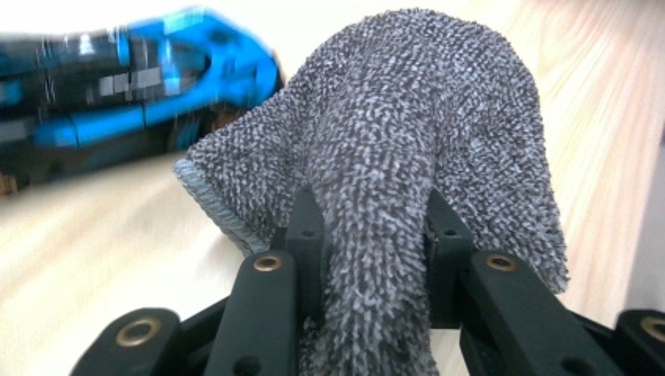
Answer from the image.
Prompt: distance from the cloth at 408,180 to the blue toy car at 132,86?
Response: About 12.2 cm, straight-line.

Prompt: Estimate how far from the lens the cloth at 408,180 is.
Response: The depth is 8.1 cm.

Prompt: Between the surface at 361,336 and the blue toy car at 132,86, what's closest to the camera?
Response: the surface at 361,336

